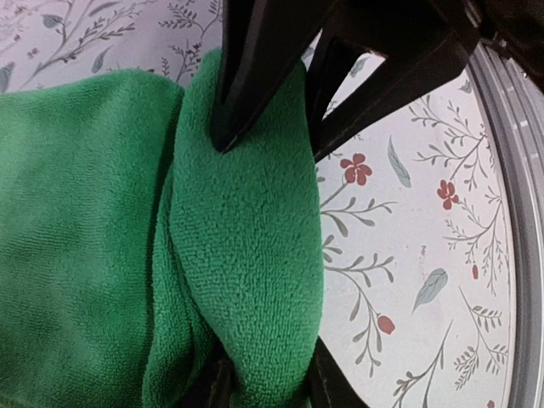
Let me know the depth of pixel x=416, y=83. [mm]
81mm
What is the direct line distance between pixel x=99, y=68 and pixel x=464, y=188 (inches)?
9.2in
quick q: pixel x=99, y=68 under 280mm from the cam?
yes
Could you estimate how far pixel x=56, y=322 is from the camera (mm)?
84mm
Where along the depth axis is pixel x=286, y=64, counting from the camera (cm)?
7.1cm
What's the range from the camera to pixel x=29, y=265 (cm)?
8.9cm
